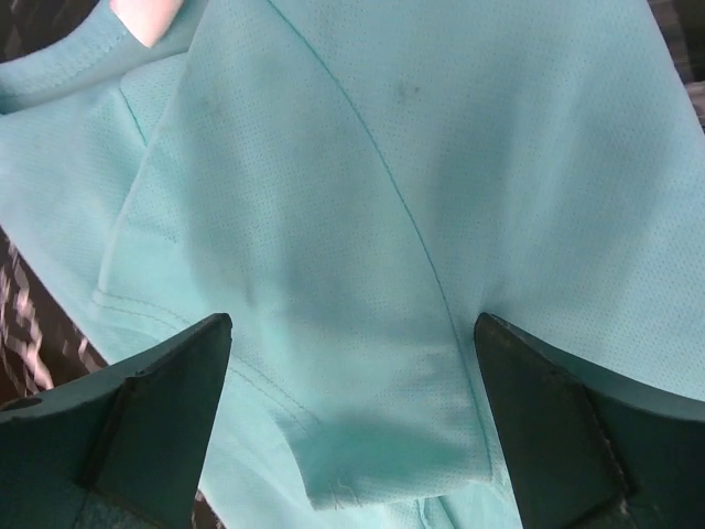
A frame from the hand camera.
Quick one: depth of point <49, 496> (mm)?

Approx. 64 mm

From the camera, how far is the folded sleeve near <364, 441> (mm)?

Approx. 169 mm

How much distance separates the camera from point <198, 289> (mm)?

Approx. 168 mm

